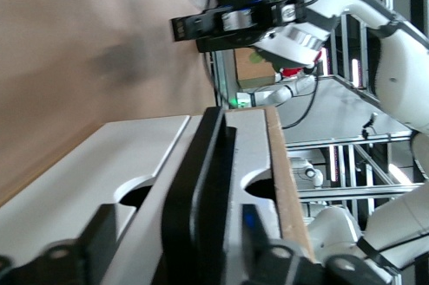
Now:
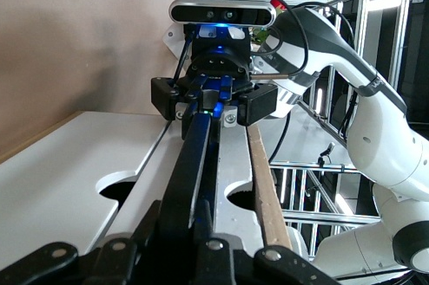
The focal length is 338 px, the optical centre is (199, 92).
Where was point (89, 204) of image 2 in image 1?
hidden
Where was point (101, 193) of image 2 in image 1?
[120, 202]
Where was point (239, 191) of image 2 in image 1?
[257, 180]
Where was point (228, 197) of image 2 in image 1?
[246, 188]
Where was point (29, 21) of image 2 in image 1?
[35, 46]
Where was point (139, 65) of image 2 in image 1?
[158, 68]
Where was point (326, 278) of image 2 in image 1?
on the gripper
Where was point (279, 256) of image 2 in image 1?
on the gripper
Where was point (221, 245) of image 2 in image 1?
on the gripper
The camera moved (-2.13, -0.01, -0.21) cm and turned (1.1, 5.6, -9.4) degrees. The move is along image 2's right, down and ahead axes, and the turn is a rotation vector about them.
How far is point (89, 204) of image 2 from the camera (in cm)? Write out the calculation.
Same point in image 1: hidden, so can't triangulate
Estimated depth ≈ 19.3 cm
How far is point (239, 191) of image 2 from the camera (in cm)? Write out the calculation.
Same point in image 1: (257, 180)
Lens distortion: small
With the camera's turn undone = (257, 180) rotated by (-1.1, -5.6, 9.4) degrees = (208, 192)
Parallax in x = 208 − 239 = -31 px
Pixels from centre = 208 − 199 = 9 px
Depth = (focal length × move right − pixels from centre × move ahead) / parallax = (338 × (-2.13) − 9 × (-0.21)) / (-31) = (-719.94 − (-1.89)) / (-31) = -718.05 / (-31) = 23.2 cm
